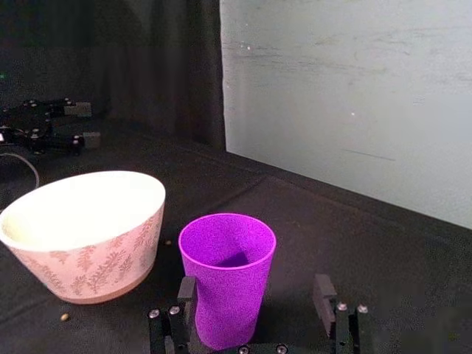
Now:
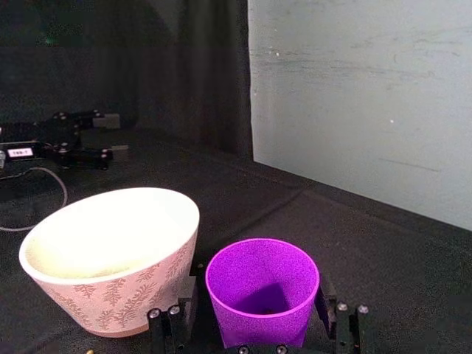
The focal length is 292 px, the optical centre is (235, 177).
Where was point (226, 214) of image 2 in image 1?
[194, 197]
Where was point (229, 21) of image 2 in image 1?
[201, 14]
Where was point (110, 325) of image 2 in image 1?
[83, 291]
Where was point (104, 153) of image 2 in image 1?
[76, 139]
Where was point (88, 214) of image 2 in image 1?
[61, 195]
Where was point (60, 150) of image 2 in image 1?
[31, 136]
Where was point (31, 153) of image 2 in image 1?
[2, 139]
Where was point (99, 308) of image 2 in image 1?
[73, 274]
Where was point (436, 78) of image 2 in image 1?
[391, 75]
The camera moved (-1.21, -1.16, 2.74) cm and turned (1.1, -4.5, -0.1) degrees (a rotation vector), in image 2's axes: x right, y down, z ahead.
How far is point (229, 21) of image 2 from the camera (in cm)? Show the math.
Same point in image 1: (201, 14)
Lens distortion: small
With the camera's turn undone = (201, 14) rotated by (-1.1, 4.5, 0.1) degrees = (225, 22)
Disparity in x = 225 − 229 = -4 px, too small to triangulate
Estimated depth ≈ 75.3 cm
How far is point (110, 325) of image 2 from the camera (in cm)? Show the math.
Same point in image 1: (83, 291)
Lens distortion: small
With the camera's turn undone = (83, 291) rotated by (-1.1, 4.5, 0.1) degrees = (110, 293)
Disparity in y = 293 − 325 = -32 px
Pixels from centre = 293 − 177 = 116 px
Depth = (focal length × move down − pixels from centre × move ahead) ÷ disparity = (292 × (-1.16) − 116 × 2.74) ÷ (-32) = (-338.72 − 317.84) ÷ (-32) = -656.56 ÷ (-32) = 20.5 cm
